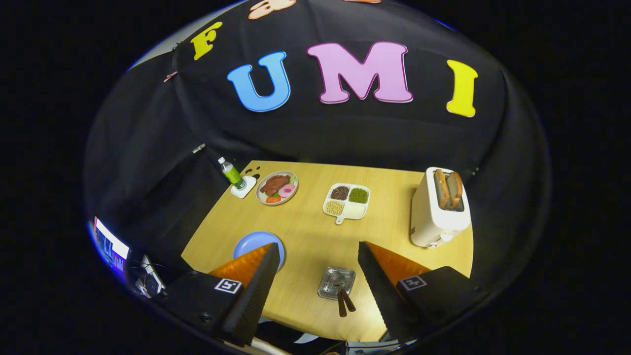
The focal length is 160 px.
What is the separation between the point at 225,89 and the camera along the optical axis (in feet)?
1.96

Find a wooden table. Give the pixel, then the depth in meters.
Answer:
[305, 231], 0.533 meters

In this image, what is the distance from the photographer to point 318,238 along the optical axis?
503 mm

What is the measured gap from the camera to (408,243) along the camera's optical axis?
1.335 ft

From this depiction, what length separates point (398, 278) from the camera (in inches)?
3.07

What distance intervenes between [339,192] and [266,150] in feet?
1.79

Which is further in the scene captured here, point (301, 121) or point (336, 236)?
point (301, 121)

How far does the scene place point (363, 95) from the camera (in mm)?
491

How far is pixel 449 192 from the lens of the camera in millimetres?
320

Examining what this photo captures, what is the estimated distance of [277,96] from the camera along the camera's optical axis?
586mm

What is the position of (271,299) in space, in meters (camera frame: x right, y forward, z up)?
(-0.145, 0.350, -0.399)

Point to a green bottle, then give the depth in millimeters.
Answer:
[231, 173], 706 millimeters

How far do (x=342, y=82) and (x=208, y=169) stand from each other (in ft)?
3.67

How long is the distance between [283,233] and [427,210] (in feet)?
1.53

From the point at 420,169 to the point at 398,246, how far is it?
1.537 ft

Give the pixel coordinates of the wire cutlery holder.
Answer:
(336,282)

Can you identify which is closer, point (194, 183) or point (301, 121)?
point (301, 121)

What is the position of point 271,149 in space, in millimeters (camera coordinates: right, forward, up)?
(-273, 885, 228)

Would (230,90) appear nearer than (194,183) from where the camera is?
Yes

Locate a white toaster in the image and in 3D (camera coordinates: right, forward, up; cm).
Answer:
(436, 212), at (26.4, 28.9, -7.3)

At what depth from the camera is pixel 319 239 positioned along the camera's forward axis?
500 millimetres

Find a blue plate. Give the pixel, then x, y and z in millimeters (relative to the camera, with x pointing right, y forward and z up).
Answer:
(251, 242), at (-248, 521, -247)
